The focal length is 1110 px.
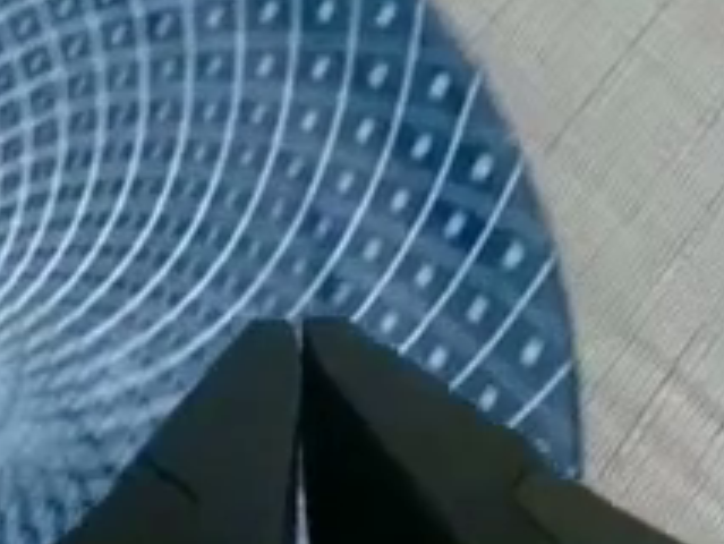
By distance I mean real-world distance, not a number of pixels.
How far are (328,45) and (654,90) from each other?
0.243 feet

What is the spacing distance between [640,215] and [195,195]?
0.088 metres

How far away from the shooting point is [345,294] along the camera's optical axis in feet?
0.610

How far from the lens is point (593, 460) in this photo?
8.09 inches

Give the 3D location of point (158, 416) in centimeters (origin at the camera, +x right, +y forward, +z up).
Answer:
(-3.3, 17.5, -2.3)

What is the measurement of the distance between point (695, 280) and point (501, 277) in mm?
51

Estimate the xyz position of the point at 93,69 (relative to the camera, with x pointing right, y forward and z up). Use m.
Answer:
(-0.047, 0.185, 0.035)

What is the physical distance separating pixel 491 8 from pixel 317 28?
0.046 meters

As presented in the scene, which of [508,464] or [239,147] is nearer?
[508,464]

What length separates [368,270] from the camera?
0.187 metres

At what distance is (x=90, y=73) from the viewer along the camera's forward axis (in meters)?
0.185

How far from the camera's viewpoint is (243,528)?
65 millimetres

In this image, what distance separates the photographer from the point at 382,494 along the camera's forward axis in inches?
3.07

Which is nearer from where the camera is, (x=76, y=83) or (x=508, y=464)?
(x=508, y=464)

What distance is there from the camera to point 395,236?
189mm

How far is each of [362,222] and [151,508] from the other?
12.5 centimetres

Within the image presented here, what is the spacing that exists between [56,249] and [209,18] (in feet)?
0.161

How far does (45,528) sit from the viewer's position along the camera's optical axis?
0.541ft

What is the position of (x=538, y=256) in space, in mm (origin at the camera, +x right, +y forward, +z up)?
(29, 193, 3)

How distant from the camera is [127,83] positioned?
0.187 m
